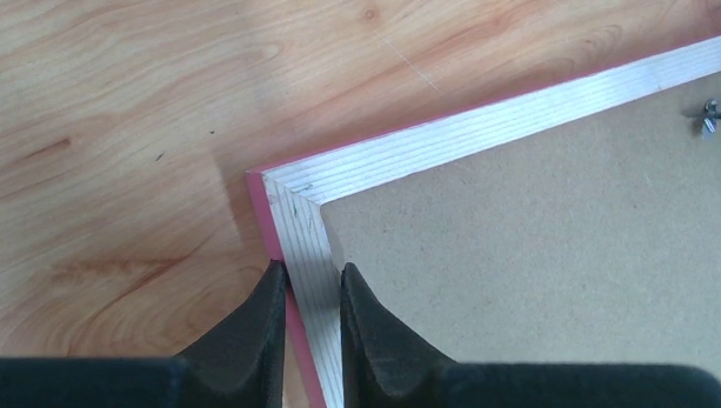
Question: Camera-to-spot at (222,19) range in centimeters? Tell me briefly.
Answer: Roughly 14.6 centimeters.

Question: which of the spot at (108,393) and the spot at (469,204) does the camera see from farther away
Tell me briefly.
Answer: The spot at (469,204) is the more distant one.

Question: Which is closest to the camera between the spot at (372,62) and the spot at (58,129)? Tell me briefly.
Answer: That's the spot at (58,129).

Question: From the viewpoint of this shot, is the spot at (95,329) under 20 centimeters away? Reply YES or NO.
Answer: YES

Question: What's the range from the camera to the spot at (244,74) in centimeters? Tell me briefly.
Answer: Looks like 15.0 centimeters.

